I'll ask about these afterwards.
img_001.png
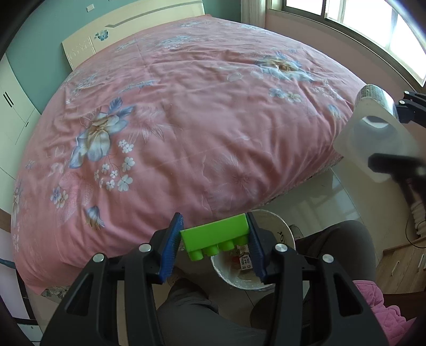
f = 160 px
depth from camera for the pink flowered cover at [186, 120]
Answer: Approximately 31.7cm.
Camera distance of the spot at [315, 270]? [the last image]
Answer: Approximately 6.0cm.
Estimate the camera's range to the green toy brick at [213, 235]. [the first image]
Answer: Approximately 9.3cm.
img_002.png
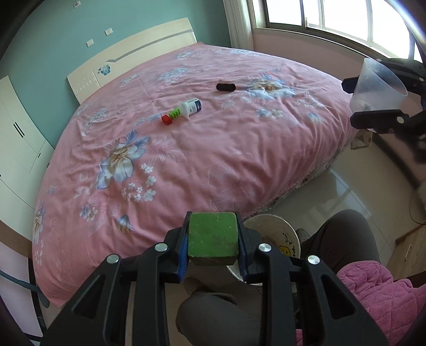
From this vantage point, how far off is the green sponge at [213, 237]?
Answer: Approximately 9.0cm.
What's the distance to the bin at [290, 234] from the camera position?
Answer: Approximately 50.3cm.
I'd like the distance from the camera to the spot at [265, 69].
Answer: Approximately 68.3cm.
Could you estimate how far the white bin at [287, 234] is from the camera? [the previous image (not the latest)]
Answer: Approximately 45.2cm.
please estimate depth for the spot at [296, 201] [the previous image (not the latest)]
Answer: Approximately 77.6cm.
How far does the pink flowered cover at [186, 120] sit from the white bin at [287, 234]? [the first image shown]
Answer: Approximately 43.4cm.
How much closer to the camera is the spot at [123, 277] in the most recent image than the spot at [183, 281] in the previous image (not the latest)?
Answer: 46.2cm.
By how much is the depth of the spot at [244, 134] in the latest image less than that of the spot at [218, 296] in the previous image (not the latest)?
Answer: 18.4cm.
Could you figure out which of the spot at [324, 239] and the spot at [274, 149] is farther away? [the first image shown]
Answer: The spot at [324, 239].
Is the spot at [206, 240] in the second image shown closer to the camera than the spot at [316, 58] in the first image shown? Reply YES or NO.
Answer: YES.
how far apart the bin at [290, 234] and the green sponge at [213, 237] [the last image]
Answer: Approximately 51.9cm.
